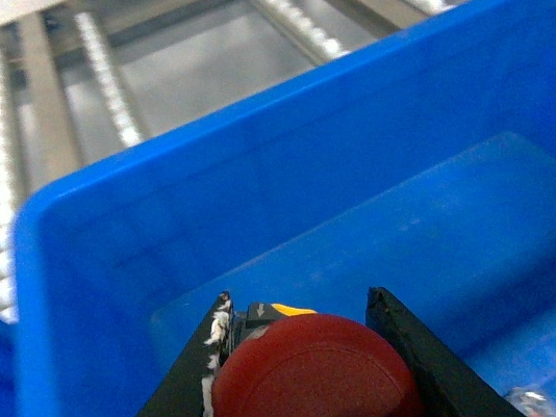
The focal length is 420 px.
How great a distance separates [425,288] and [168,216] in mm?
212

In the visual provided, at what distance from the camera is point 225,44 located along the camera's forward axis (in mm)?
847

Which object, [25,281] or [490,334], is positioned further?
[490,334]

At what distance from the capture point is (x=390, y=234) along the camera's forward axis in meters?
0.369

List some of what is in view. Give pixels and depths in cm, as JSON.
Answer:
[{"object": "red button", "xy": [313, 383], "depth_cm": 6.8}]

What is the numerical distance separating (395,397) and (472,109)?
1.160 feet

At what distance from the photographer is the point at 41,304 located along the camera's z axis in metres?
0.185

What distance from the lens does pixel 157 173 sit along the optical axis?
241 mm

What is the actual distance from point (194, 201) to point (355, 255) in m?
0.156

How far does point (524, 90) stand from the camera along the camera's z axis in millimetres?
371

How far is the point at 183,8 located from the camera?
789 mm

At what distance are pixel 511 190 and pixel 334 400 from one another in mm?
381

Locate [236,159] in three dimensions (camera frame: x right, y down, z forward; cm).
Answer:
(-2.6, -3.1, 26.4)

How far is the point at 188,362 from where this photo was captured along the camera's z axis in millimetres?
70

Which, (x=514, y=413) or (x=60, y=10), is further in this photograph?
(x=60, y=10)

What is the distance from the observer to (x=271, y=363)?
0.226ft

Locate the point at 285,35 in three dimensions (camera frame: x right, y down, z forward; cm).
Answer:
(1.2, -27.5, 66.5)

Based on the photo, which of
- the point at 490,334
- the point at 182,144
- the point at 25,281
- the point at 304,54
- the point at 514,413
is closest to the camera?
the point at 514,413
